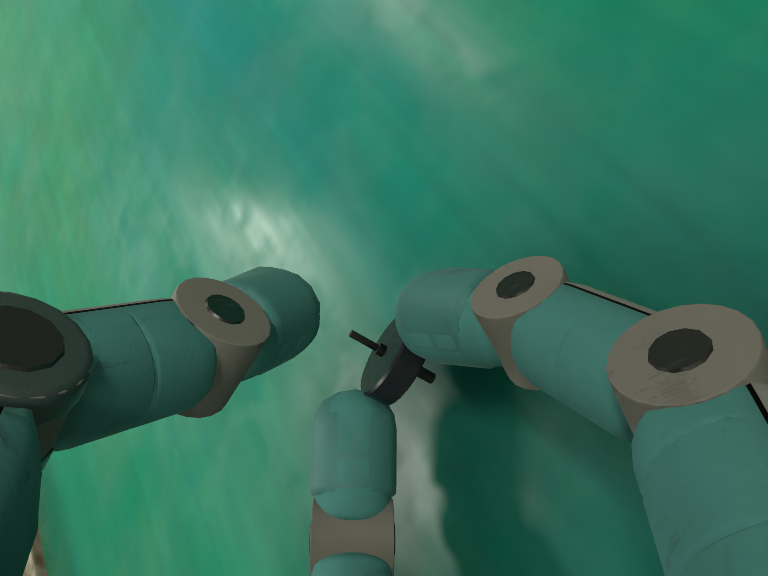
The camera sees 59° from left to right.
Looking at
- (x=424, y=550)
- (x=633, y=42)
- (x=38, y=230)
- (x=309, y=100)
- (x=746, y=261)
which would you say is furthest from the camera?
(x=38, y=230)

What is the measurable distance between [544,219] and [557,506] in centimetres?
6.8

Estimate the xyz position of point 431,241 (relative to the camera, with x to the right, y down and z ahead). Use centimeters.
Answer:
(1.4, -1.3, 19.3)

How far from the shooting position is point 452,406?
0.180m

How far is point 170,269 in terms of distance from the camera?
0.303 meters

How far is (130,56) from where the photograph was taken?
14.57 inches

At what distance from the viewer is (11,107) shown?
1.725ft

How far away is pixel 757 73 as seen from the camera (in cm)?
13.7

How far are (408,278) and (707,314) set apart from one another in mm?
106

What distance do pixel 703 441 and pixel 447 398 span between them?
0.103 metres

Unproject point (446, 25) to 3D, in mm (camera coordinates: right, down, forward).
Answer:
(19, -78, 201)

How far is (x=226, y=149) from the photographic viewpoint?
0.927 ft

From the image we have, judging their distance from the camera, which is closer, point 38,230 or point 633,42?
point 633,42

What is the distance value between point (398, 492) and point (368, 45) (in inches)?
5.64

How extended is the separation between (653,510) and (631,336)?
0.029 metres

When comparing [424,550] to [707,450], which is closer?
[707,450]

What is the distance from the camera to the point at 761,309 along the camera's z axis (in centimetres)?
13.0

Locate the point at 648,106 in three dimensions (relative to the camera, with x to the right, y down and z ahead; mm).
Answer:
(60, -41, 152)

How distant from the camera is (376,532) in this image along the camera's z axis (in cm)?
15.8

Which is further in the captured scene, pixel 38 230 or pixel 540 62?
pixel 38 230

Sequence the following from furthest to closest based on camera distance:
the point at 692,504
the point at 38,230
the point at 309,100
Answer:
the point at 38,230 > the point at 309,100 > the point at 692,504

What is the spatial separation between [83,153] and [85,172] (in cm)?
1.5

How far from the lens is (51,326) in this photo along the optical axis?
98 millimetres
